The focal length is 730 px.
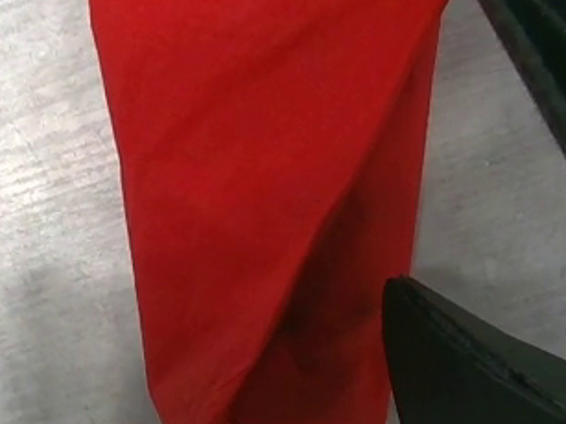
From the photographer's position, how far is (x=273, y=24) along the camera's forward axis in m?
0.139

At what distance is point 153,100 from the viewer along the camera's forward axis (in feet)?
0.477

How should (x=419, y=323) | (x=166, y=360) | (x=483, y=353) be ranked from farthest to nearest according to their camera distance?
(x=166, y=360) > (x=419, y=323) > (x=483, y=353)

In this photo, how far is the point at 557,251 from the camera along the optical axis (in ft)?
0.561

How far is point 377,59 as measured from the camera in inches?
5.43

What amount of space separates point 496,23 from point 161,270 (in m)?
0.084

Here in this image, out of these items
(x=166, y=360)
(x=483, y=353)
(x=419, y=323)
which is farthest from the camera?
(x=166, y=360)

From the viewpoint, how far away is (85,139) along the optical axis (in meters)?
0.166

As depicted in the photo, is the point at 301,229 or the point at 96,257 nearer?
the point at 301,229

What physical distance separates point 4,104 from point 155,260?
0.055 meters

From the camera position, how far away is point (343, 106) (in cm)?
14.1

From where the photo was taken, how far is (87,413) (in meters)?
0.168

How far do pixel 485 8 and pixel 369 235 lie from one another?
0.066 m

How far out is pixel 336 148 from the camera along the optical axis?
0.465ft

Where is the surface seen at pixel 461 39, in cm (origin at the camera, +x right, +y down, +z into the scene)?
(4.0, -3.9, 16.9)

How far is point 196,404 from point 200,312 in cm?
2.0

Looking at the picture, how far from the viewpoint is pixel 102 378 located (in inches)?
6.60

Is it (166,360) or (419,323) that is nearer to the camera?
(419,323)

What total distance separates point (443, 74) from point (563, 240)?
46 millimetres

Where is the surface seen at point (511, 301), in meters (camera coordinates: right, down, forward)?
(0.051, 0.020, 0.171)

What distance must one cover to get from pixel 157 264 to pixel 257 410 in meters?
0.039

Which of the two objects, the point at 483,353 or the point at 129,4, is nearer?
the point at 483,353

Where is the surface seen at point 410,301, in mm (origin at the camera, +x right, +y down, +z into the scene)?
(23, 16, 135)
